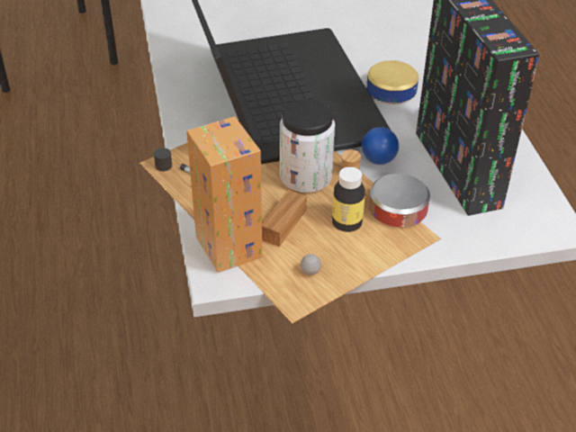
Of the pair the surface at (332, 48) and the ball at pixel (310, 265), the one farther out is the surface at (332, 48).
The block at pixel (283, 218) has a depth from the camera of 1.3 m.
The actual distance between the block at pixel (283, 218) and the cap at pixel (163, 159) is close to 0.2 m.
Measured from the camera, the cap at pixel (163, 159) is 1.4 m away.
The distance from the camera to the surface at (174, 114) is 1.5 m.
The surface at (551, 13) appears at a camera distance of 3.5 m.
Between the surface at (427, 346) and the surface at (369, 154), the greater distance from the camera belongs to the surface at (427, 346).
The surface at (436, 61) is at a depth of 1.3 m.
